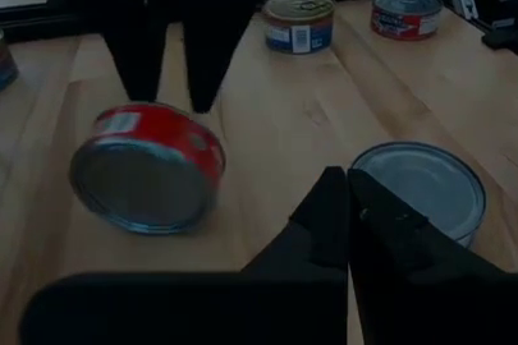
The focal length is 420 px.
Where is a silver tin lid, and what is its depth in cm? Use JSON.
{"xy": [423, 174], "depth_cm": 26.4}
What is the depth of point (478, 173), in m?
0.312
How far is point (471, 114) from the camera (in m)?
0.373
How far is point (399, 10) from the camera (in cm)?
48.1
